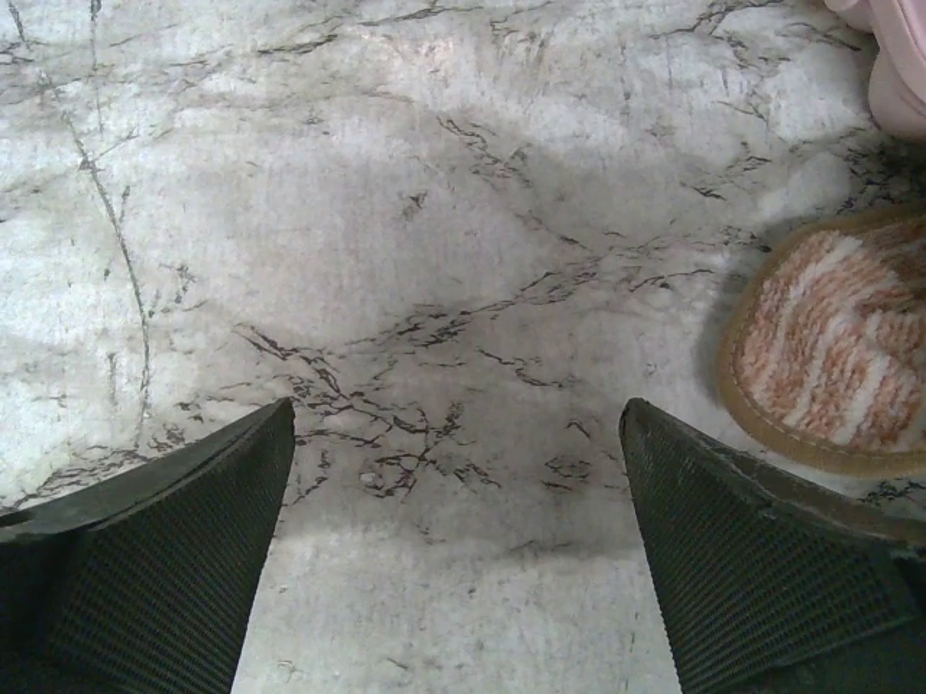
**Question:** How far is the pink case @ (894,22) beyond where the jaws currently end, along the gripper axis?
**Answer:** The along-axis distance from the fingertips to the pink case @ (894,22) works out to 0.11 m.

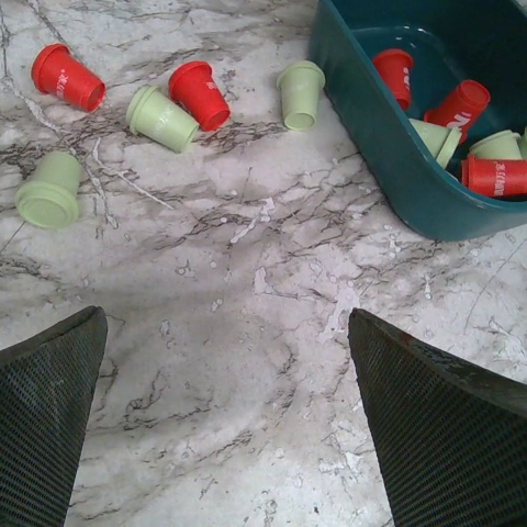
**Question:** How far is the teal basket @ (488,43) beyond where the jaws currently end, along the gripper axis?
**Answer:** The along-axis distance from the fingertips to the teal basket @ (488,43) works out to 0.29 m.

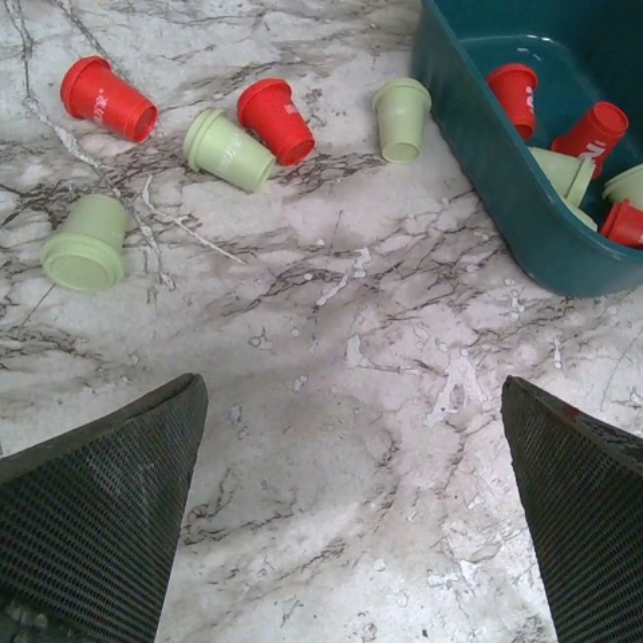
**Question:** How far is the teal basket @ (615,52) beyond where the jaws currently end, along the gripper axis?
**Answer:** The along-axis distance from the fingertips to the teal basket @ (615,52) works out to 0.31 m.

